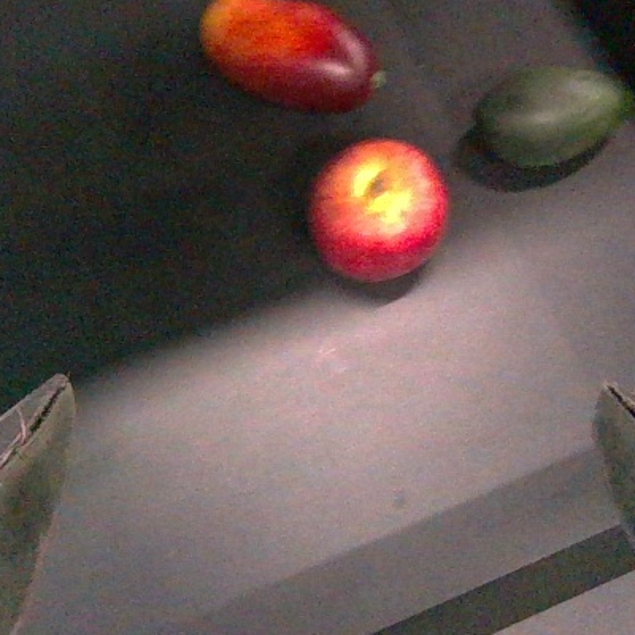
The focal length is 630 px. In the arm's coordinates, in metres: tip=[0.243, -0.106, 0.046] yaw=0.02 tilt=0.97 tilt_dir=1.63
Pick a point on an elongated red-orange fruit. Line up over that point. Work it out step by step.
Elongated red-orange fruit: at (292, 54)
Where the gripper would land: (320, 514)
Offset right in the image ≈ -0.014 m
Offset up in the image ≈ 0.265 m
Image right, in the arm's axes = (cos(yaw), sin(yaw)) = (cos(0.02), sin(0.02)) = (1.000, 0.020)
Image up, in the arm's axes = (-sin(yaw), cos(yaw)) = (-0.020, 1.000)
Move = offset right · image right + offset up · image up = -0.014 · (1.000, 0.020) + 0.265 · (-0.020, 1.000) = (-0.019, 0.265) m
Goal = tip + move = (0.243, -0.106) + (-0.019, 0.265) = (0.224, 0.159) m
Length of the move = √((-0.019)² + 0.265²) = 0.266 m
Lined up already (within 0.02 m)? 0.266 ≥ 0.02, so no
